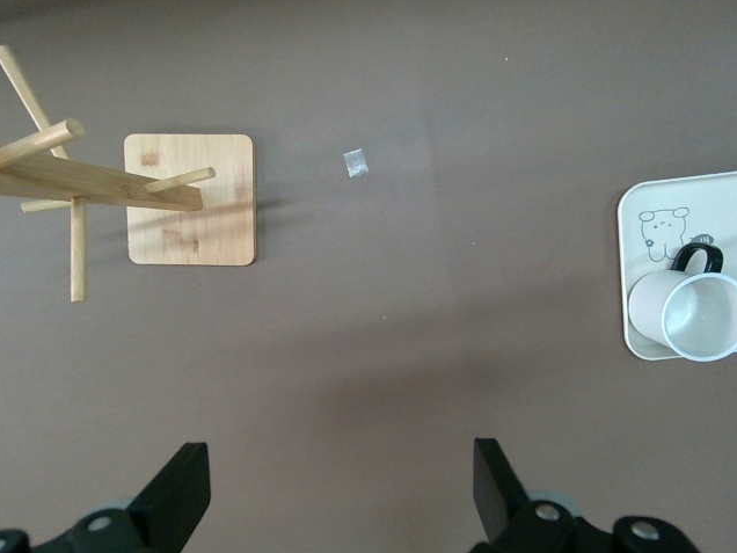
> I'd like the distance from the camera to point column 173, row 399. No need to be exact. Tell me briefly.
Measured from the camera, point column 173, row 399 is 59 cm away.
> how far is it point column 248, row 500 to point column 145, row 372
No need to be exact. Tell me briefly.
The distance from point column 248, row 500 to point column 145, row 372 is 22 cm.
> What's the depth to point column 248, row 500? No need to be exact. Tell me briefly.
In this image, the depth of point column 248, row 500 is roughly 60 cm.
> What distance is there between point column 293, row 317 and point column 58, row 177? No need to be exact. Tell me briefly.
Point column 293, row 317 and point column 58, row 177 sit about 31 cm from each other.
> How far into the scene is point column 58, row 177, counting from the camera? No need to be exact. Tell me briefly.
Seen from the camera, point column 58, row 177 lies at a depth of 31 cm.
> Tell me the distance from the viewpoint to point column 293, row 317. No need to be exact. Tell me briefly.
In this image, the depth of point column 293, row 317 is roughly 57 cm.
